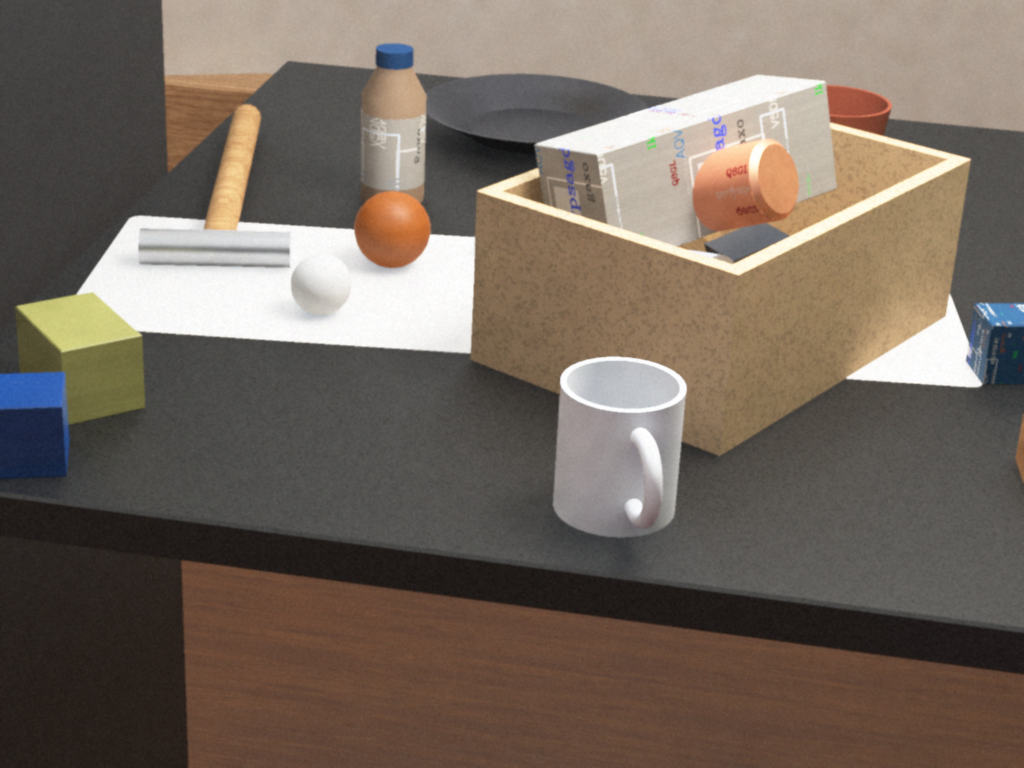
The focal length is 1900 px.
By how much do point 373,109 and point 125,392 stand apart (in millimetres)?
415

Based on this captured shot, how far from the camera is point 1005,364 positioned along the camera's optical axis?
127.3 centimetres

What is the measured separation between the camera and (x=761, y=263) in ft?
3.721

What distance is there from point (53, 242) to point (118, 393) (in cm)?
57.2

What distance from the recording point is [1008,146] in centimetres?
175.4

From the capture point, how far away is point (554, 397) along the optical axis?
4.046 ft

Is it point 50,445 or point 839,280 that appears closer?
point 50,445

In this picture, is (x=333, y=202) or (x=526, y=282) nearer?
(x=526, y=282)

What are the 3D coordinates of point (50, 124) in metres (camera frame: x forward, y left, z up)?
(1.670, 0.405, 0.228)

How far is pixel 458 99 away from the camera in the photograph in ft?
5.774

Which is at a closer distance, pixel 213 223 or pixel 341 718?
pixel 213 223

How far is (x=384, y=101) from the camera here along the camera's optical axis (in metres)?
1.499

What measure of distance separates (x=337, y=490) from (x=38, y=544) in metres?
0.736

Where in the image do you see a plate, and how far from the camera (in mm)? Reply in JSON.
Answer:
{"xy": [526, 108], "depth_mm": 1780}

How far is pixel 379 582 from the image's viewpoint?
106.6 centimetres

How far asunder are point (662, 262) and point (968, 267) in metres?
0.419

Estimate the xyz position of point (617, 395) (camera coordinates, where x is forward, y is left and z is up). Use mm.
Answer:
(1110, -62, -7)

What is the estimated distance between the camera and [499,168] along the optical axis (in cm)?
163.5

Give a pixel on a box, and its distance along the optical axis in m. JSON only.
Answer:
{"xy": [671, 149], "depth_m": 1.218}
